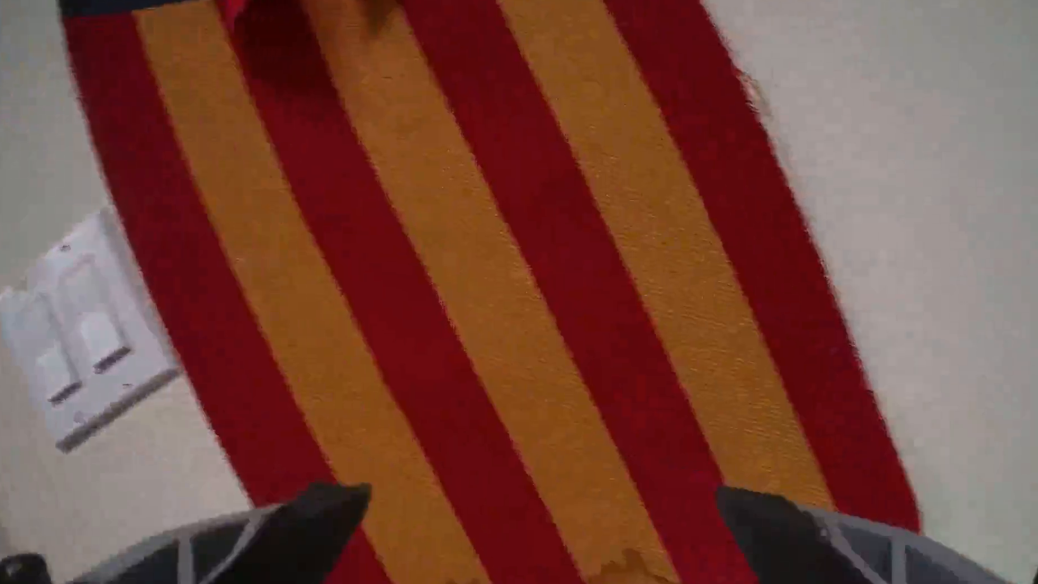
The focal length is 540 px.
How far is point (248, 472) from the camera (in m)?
0.29
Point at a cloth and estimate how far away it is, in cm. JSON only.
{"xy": [470, 235], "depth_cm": 28.9}
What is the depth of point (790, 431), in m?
0.30
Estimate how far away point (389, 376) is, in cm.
29.8
